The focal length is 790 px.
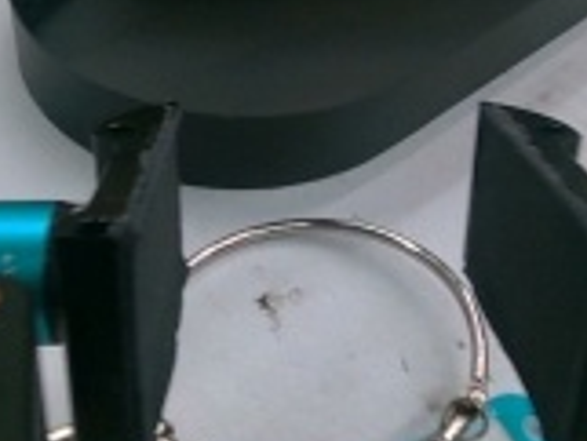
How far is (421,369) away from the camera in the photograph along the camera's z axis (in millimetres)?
206

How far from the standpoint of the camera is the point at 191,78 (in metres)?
0.269

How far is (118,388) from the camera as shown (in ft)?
0.282

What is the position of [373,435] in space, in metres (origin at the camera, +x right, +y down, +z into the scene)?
(0.019, 0.051, 0.193)

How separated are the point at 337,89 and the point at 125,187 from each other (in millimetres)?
192

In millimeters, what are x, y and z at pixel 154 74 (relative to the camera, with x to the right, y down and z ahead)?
(-48, -50, 268)

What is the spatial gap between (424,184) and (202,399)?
9.9 cm

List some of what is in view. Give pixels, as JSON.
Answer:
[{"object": "metal ring", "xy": [344, 362]}]

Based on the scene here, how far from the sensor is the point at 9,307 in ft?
0.238

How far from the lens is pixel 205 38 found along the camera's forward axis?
28.4 cm

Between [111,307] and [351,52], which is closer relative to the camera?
[111,307]

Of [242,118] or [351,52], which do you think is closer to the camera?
[242,118]

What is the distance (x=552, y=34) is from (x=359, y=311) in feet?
0.488

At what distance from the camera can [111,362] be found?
8.5 centimetres

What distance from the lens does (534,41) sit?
29.0cm

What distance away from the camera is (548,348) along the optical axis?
3.52 inches

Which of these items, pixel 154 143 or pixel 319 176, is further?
pixel 319 176

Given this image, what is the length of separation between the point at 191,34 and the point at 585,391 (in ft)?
0.757
